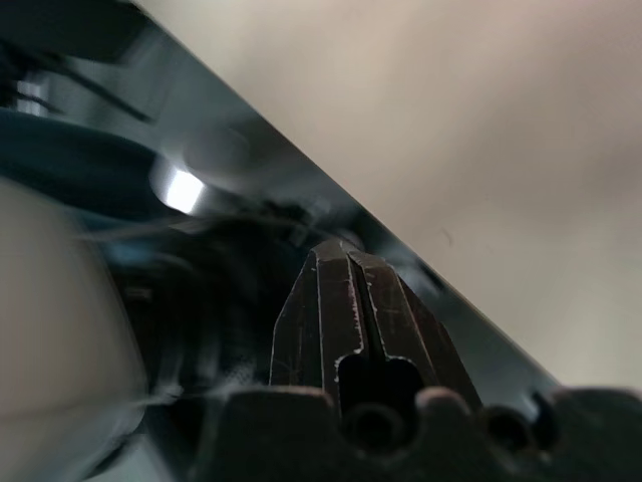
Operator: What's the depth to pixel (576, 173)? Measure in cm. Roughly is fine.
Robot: 13
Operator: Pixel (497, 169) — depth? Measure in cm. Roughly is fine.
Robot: 14
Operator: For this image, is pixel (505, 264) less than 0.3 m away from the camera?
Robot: Yep.
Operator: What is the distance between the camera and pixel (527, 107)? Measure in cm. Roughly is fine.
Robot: 14
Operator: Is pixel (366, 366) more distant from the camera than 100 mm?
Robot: Nope.
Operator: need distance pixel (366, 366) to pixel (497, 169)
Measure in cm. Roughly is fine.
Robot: 11
